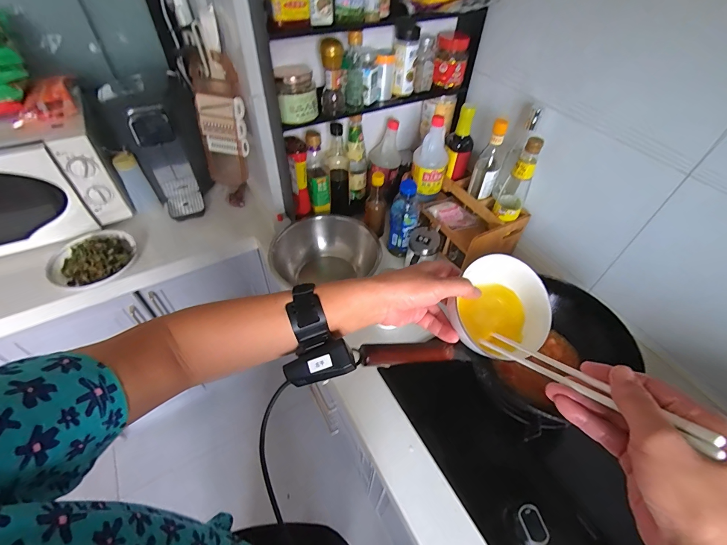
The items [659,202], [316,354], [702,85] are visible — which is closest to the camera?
[316,354]

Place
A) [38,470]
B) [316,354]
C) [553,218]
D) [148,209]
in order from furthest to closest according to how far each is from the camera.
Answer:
1. [148,209]
2. [553,218]
3. [316,354]
4. [38,470]

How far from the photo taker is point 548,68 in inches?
30.32

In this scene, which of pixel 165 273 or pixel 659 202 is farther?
pixel 165 273

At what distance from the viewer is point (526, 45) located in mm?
759

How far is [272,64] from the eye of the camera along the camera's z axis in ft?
2.07

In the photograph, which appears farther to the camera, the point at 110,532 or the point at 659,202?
the point at 659,202

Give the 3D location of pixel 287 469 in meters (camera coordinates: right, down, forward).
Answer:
(-0.297, 0.771, 1.340)

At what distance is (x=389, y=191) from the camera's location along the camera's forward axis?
958 millimetres

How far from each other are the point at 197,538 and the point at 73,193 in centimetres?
90.8

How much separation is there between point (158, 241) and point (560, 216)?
1058 mm

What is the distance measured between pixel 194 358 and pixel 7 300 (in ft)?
3.27

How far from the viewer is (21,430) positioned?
0.20 meters

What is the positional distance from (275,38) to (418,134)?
0.49 metres

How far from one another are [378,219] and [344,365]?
61.0cm

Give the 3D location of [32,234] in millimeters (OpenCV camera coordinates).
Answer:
(-831, -96, 858)

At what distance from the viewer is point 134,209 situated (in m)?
0.95

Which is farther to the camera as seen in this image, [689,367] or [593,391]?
[689,367]

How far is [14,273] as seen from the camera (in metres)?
0.90

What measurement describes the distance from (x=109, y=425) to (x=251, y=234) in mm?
765

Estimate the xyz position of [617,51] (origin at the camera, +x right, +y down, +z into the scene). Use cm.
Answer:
(51.8, -45.2, 69.7)

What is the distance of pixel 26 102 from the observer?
2.670ft

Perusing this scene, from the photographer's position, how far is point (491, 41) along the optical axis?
0.77 metres
